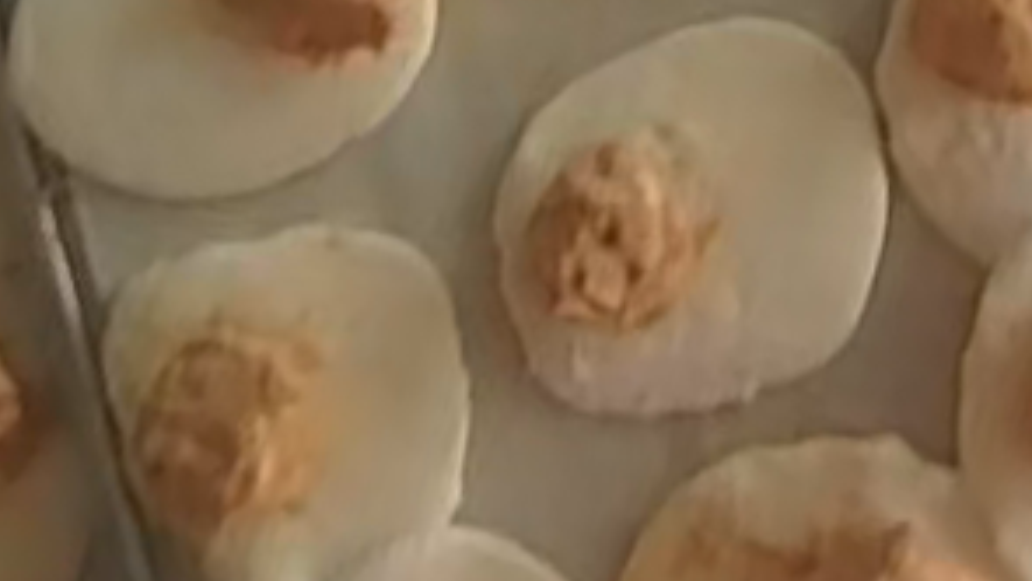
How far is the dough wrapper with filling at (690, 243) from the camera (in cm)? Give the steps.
Opposite edges: (690, 26), (690, 415)
Physical span ~ 9.4 cm
Span in pixels = 415 - 26 = 389 px
Focal length ~ 2290 px
Distance = focal length * physical span / span in pixels = 2290 * 9.4 / 389 = 55.3 cm
